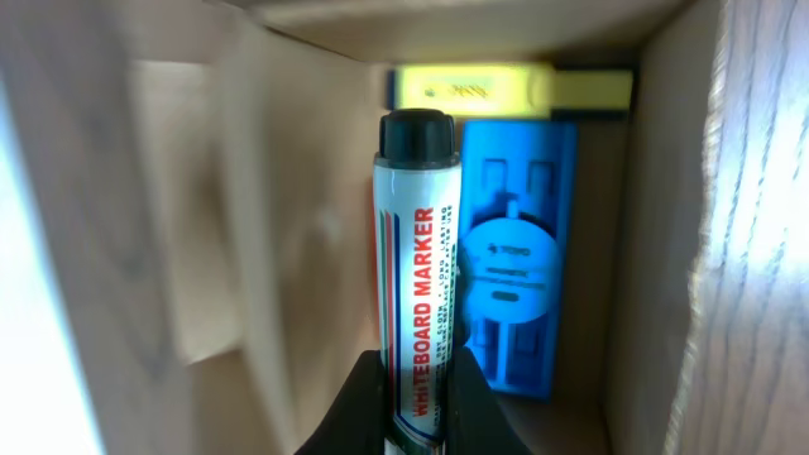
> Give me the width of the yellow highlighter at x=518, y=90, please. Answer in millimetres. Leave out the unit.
24
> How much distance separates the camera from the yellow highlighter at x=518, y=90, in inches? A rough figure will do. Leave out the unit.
8
